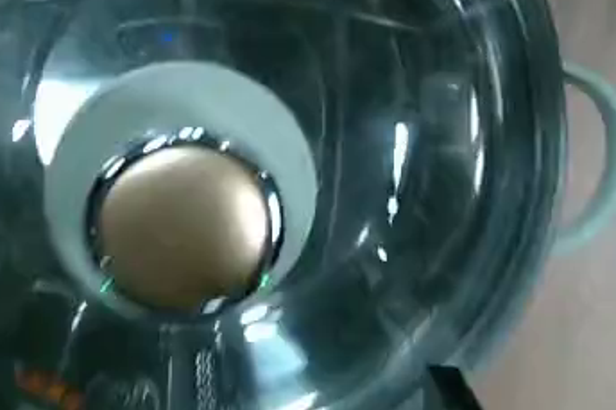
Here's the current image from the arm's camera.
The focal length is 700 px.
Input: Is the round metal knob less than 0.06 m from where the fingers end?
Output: yes
